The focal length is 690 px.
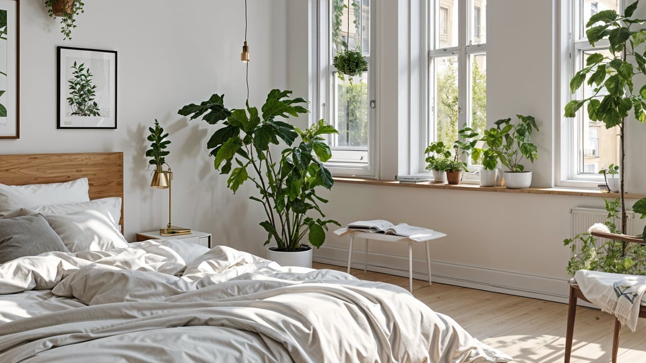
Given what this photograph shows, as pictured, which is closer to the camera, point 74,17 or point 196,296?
point 196,296

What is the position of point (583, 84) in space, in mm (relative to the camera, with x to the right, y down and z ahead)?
(1941, -722, 5098)

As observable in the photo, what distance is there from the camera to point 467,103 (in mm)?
5815

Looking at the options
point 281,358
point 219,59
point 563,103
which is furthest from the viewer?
point 219,59

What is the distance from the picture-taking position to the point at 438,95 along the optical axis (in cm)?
608

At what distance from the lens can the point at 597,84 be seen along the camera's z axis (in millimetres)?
4427

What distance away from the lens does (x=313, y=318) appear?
2.96 meters

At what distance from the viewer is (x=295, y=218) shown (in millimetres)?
6047

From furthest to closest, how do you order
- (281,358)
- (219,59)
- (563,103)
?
(219,59) → (563,103) → (281,358)

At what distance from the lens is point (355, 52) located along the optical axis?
625cm

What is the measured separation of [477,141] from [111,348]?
3.67m

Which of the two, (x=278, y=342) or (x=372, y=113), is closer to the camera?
(x=278, y=342)

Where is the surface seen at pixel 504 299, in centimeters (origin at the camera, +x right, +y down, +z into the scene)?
(136, 89, 513)

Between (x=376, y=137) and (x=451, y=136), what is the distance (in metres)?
0.69

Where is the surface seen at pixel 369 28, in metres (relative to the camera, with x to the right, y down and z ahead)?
(0.43, -1.44, 6.42)

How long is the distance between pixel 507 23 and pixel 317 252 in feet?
9.29

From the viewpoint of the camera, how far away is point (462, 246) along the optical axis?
5.61m

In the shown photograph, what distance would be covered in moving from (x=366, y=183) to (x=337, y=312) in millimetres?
3196

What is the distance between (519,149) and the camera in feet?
17.2

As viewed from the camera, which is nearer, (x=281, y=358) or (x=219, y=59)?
(x=281, y=358)

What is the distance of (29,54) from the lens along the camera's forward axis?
4.95 m

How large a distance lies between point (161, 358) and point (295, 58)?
4.65m

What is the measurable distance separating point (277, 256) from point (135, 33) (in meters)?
2.17
